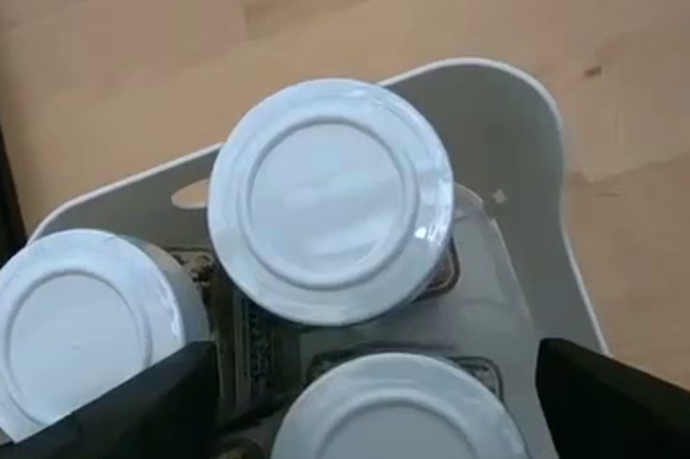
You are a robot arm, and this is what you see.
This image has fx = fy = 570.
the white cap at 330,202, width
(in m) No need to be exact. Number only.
0.04
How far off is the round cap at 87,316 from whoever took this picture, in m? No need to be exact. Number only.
0.11
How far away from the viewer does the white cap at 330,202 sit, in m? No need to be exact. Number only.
0.10
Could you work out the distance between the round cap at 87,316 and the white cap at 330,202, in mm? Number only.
50
